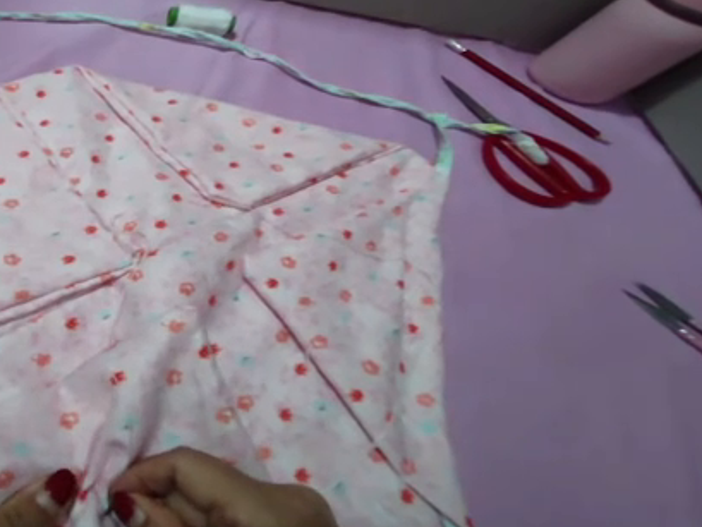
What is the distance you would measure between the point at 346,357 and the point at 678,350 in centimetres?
23.1

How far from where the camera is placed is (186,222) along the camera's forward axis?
0.976ft

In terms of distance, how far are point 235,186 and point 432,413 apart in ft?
0.590

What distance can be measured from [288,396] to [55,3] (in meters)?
0.408

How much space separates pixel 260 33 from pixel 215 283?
12.27 inches

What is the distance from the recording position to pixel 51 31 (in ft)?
1.076

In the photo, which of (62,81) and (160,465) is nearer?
(160,465)

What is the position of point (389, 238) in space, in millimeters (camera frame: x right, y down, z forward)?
(23, -21, 381)

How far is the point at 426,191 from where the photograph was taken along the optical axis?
0.414m

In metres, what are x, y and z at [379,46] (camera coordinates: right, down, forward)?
(0.034, -0.258, 0.503)

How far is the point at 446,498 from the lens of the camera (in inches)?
12.18

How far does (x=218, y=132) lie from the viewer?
1.152 feet

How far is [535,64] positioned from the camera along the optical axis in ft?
1.909

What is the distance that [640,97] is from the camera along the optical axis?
0.602m

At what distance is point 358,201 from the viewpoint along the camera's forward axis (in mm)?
383

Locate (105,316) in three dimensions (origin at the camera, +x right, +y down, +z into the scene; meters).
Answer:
(-0.115, 0.040, 0.260)

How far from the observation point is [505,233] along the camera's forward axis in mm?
451

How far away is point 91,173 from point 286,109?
0.176 metres

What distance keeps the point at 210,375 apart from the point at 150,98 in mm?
236
